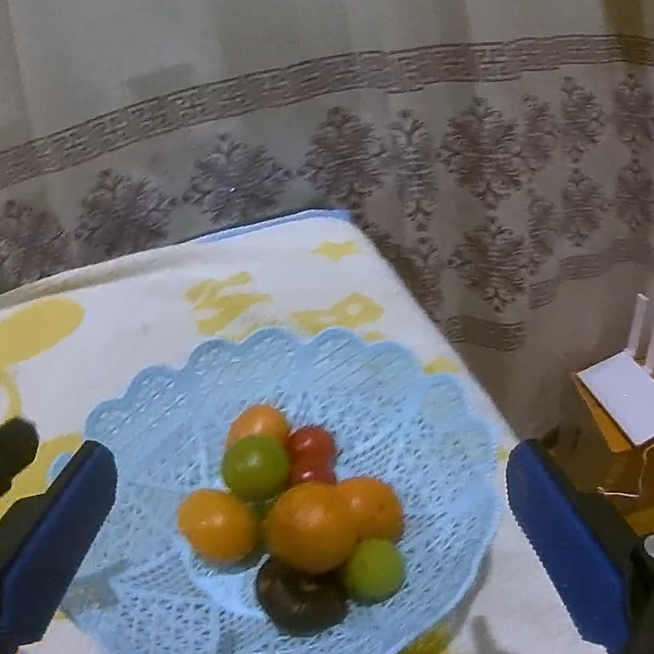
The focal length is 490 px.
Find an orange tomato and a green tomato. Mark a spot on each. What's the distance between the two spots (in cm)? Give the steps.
Orange tomato: at (265, 421), depth ≈ 26.2 cm
Green tomato: at (257, 464), depth ≈ 22.5 cm
Gap across the image ≈ 1.3 cm
Depth gap = 26.2 - 22.5 = 3.7 cm
Total distance = sqrt(gap across the image^2 + depth gap^2) = sqrt(1.3^2 + 3.7^2) = 3.9 cm
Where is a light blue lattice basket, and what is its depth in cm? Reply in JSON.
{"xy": [173, 618], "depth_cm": 18.4}
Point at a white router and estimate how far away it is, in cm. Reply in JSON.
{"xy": [645, 407], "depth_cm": 75.6}
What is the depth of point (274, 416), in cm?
26.6
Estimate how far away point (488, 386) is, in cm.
76.9
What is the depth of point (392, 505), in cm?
21.0
